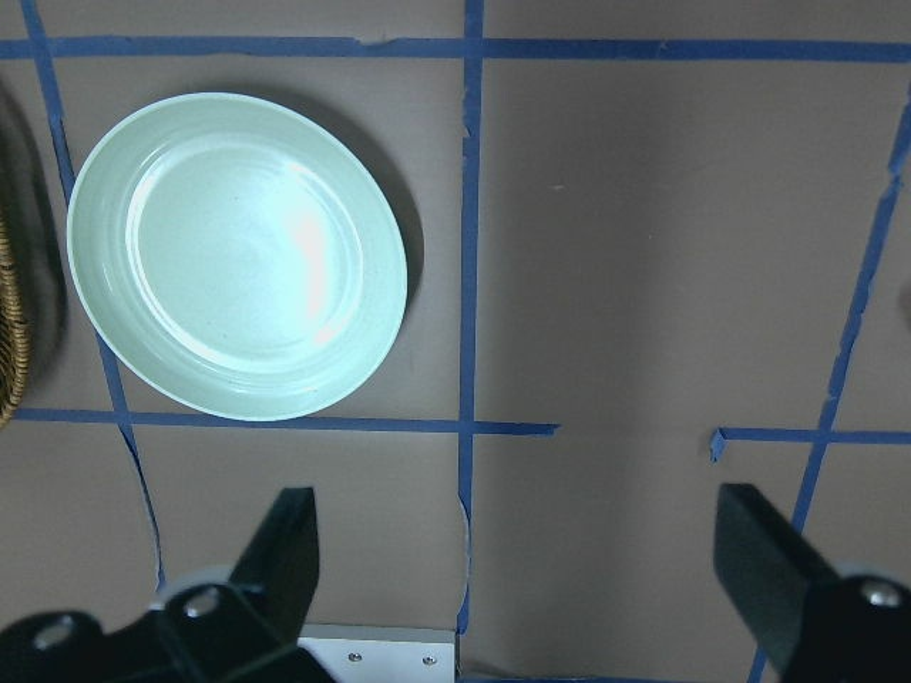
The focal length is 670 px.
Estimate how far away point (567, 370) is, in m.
0.43
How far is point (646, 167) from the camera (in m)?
0.38
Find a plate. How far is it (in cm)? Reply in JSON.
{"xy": [235, 249], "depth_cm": 39.9}
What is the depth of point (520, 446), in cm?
45.5
